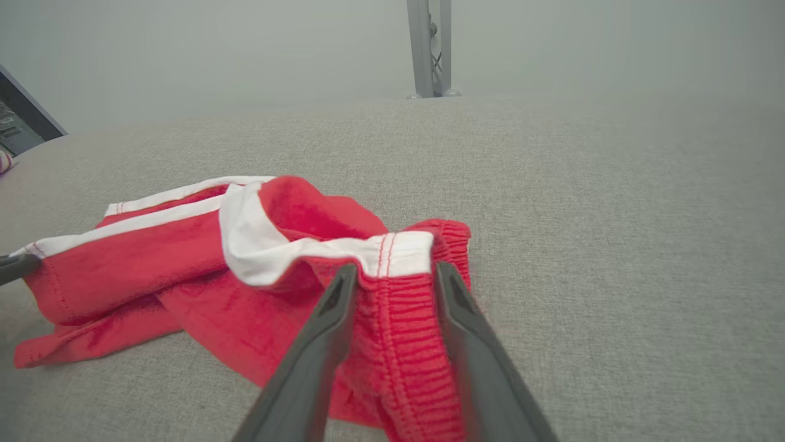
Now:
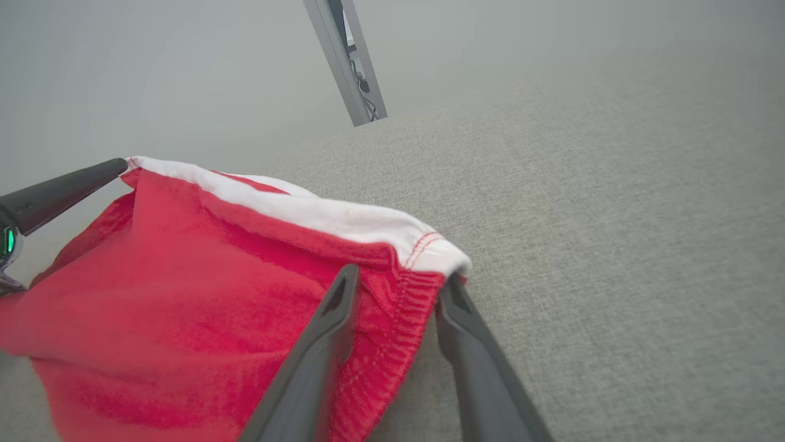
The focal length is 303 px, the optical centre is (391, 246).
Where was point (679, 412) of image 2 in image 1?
[633, 417]
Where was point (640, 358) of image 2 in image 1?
[619, 376]
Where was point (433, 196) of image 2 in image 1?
[494, 204]
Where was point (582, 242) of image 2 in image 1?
[606, 281]
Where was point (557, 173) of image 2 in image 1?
[604, 214]
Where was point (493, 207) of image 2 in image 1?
[543, 230]
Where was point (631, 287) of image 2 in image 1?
[630, 325]
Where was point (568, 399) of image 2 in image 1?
[561, 388]
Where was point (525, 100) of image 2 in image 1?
[596, 128]
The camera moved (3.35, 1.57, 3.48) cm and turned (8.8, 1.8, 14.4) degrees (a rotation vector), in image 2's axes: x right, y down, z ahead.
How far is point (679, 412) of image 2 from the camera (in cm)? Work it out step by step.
In image 1: (633, 417)
Lens distortion: too large to triangulate
Depth by eye: about 8.0 cm
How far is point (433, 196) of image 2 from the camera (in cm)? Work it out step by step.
In image 1: (494, 204)
Lens distortion: small
Without the rotation = (494, 204) rotated by (-8.8, -1.8, -14.4) degrees = (475, 228)
Shift in x = 475 - 433 = 42 px
Pixels from centre = 475 - 391 = 84 px
Depth = (focal length * move right - pixels from centre * move ahead) / shift = (303 * 3.35 - 84 * 3.48) / 42 = (1015.05 - 292.32) / 42 = 722.73 / 42 = 17.2 cm
